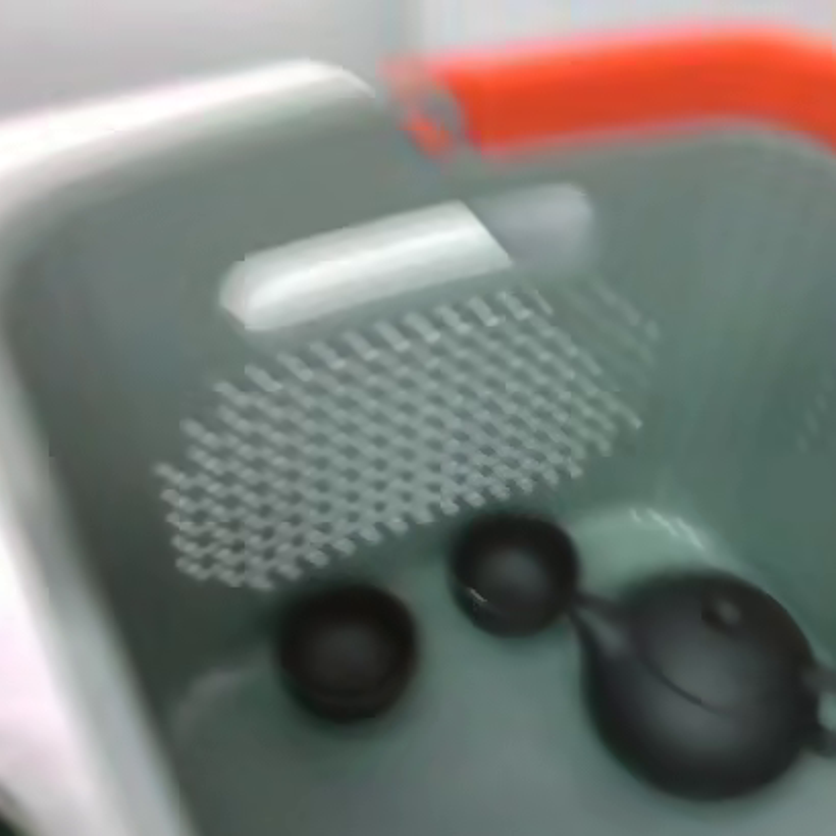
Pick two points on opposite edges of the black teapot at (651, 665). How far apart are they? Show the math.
Actual size ≈ 6.7 cm
Endpoints: (598, 728), (729, 575)
Size in pixels = sqrt((729 - 598)^2 + (728 - 575)^2) = 201 px
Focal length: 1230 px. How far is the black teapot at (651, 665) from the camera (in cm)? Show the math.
Distance from the camera = focal length * actual size / size in pixels = 1230 * 6.7 / 201 = 41.0 cm
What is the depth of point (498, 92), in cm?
31.2
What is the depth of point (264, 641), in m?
0.418
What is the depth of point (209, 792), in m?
0.389
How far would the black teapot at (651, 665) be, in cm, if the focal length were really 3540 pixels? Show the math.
Distance from the camera = focal length * actual size / size in pixels = 3540 * 6.7 / 201 = 118.0 cm
